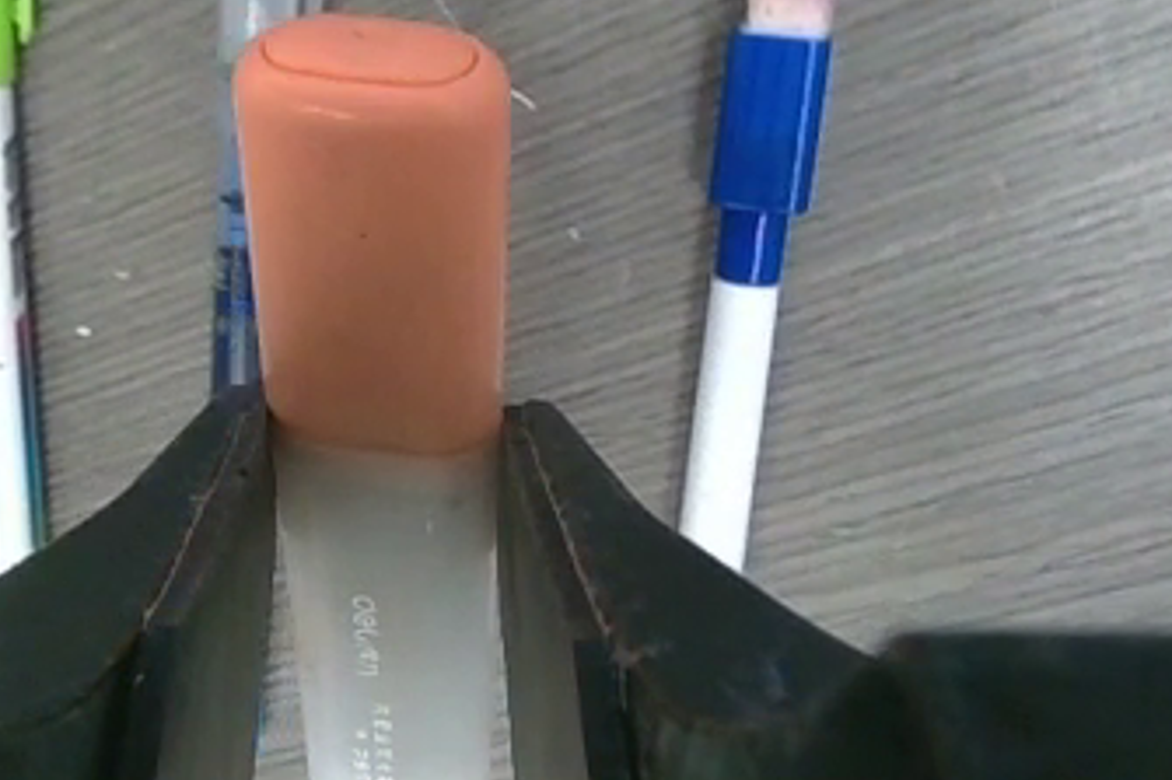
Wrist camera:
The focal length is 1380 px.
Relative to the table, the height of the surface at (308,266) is 0.080 m.
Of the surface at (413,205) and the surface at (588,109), the surface at (413,205) is higher.
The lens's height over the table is 0.191 m.
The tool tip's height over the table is 0.054 m.
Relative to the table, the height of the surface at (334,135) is 0.085 m.
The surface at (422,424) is 0.072 m above the table.
